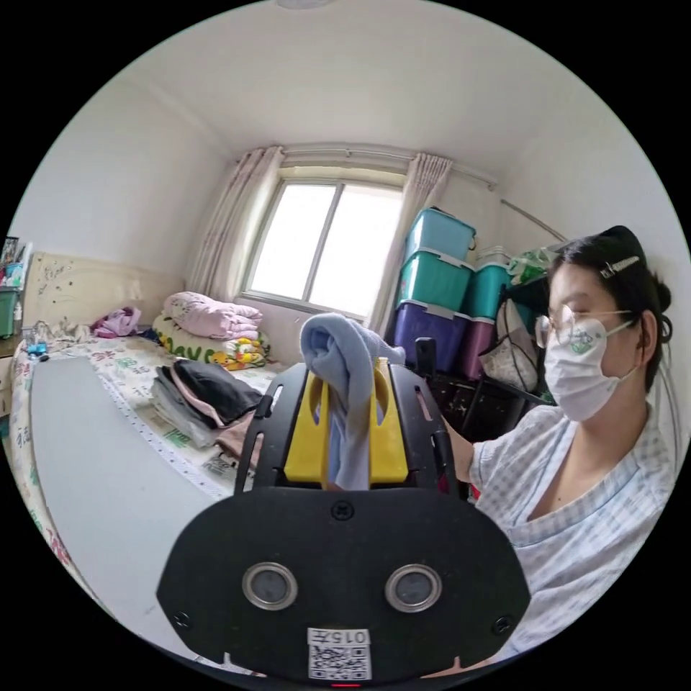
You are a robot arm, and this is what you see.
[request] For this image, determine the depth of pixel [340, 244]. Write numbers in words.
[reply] Six feet
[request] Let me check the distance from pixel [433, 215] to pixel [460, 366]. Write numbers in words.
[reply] Three feet
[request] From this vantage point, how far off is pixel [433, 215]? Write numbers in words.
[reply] Four feet
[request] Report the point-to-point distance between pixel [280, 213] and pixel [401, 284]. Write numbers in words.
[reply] Six feet
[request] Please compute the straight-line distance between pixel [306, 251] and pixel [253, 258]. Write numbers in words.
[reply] Two feet
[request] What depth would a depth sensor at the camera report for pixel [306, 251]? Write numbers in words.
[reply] Seven feet
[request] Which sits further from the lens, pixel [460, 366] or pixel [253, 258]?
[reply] Pixel [253, 258]
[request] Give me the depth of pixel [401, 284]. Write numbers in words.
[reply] Five feet
